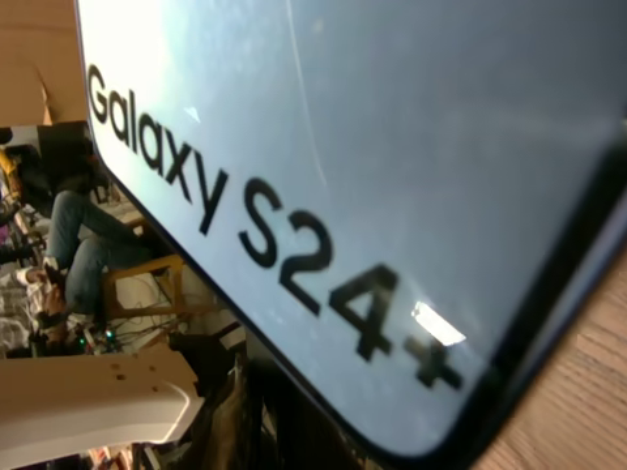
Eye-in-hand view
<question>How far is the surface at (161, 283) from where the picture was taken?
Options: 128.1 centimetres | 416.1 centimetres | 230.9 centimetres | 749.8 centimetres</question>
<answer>230.9 centimetres</answer>
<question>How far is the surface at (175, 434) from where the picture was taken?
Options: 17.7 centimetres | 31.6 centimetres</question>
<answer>31.6 centimetres</answer>
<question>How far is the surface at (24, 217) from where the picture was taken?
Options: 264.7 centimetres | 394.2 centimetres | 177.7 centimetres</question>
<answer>264.7 centimetres</answer>
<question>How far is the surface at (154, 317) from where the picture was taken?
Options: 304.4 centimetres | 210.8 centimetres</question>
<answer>210.8 centimetres</answer>
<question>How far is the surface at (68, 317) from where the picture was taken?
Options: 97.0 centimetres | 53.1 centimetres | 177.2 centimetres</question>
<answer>177.2 centimetres</answer>
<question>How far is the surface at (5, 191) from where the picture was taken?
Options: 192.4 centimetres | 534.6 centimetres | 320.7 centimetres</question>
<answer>320.7 centimetres</answer>
